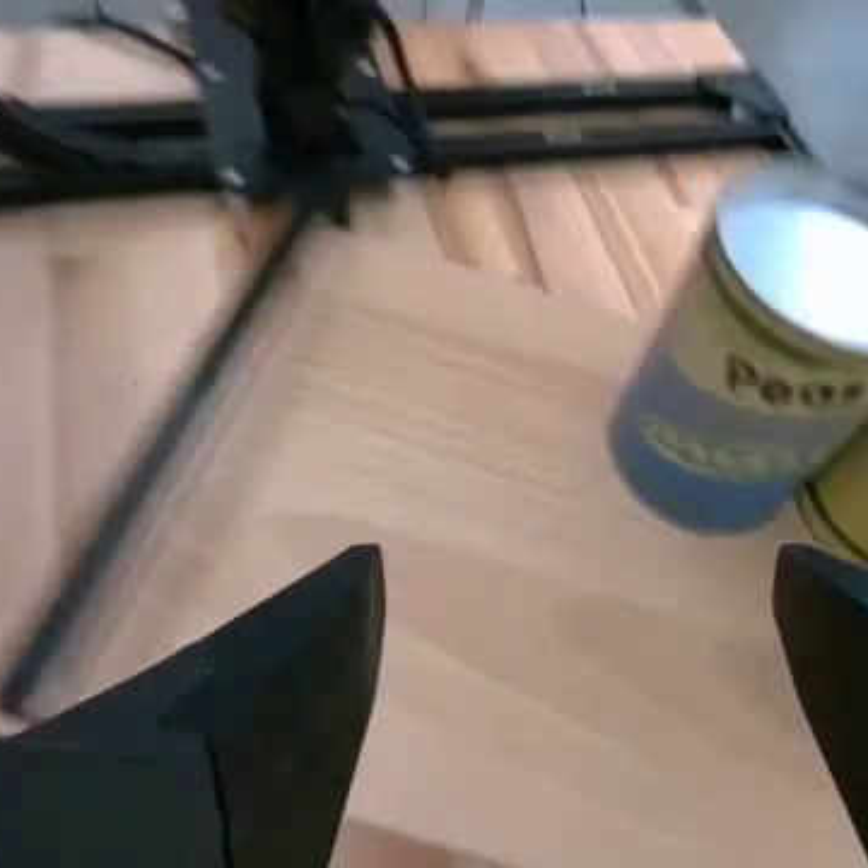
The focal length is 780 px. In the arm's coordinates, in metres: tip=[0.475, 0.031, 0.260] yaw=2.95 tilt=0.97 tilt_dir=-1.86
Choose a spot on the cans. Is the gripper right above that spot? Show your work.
Cans: at (789, 362)
Where the gripper would land: (487, 771)
Offset right in the picture ~ 0.061 m
Offset up in the picture ~ 0.077 m
Picture right, in the arm's axes = (cos(yaw), sin(yaw)) = (cos(2.95), sin(2.95)) = (-0.982, 0.190)
Picture up, in the arm's axes = (-sin(yaw), cos(yaw)) = (-0.190, -0.982)
Move = offset right * picture right + offset up * picture up = 0.061 * (-0.982, 0.190) + 0.077 * (-0.190, -0.982) = (-0.075, -0.064) m
Target = tip + move = (0.475, 0.031) + (-0.075, -0.064) = (0.400, -0.033) m
Length of the move = sqrt((-0.075)**2 + (-0.064)**2) = 0.099 m
Lined up (within 0.02 m)? 0.099 >= 0.02, so no
